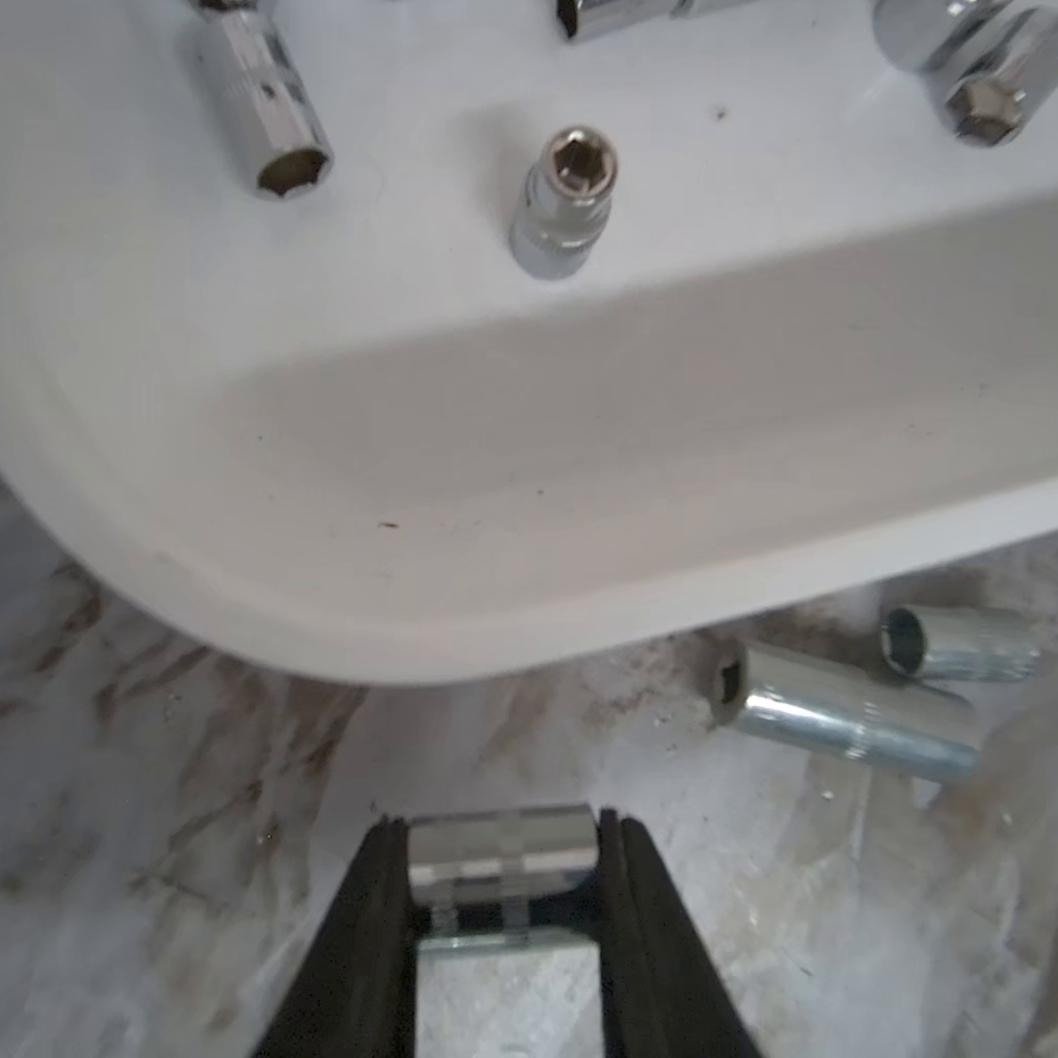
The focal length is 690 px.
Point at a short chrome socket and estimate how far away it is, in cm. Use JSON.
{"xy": [569, 180], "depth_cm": 11.8}
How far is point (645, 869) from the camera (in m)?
0.083
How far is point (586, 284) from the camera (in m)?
0.137
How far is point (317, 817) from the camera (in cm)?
12.7
